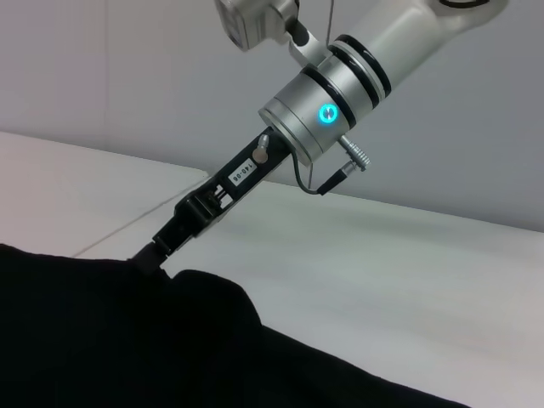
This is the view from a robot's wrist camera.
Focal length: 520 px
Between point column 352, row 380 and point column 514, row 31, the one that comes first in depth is point column 352, row 380.
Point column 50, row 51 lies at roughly 904 millimetres from the camera.
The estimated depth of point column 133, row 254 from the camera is 561 millimetres.
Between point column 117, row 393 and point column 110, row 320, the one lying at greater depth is point column 110, row 320.
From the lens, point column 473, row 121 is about 762 millimetres away.
